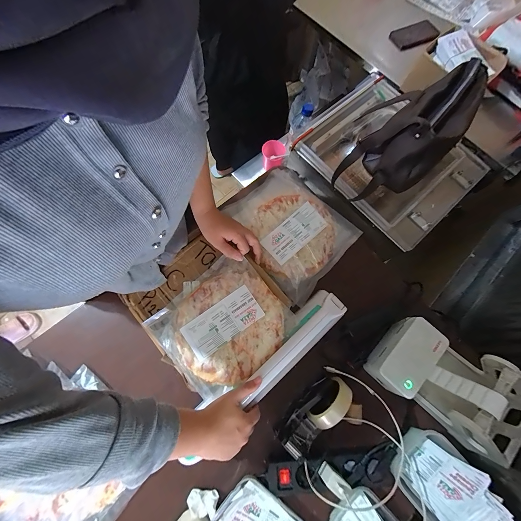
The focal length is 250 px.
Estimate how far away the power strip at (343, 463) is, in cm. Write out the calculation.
Endpoints: (259, 478), (397, 452)
Real size ≈ 26.6 cm
Apparent size = √((397 − 259)² + (478 − 452)²) = 140 px
Depth = focal length × real size / apparent size = 250 × 26.6 / 140 = 47.5 cm
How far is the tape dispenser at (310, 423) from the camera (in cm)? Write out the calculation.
Endpoints: (345, 383), (282, 447)
Real size ≈ 17.4 cm
Apparent size = √((345 − 282)² + (447 − 383)²) = 90 px
Depth = focal length × real size / apparent size = 250 × 17.4 / 90 = 48.3 cm
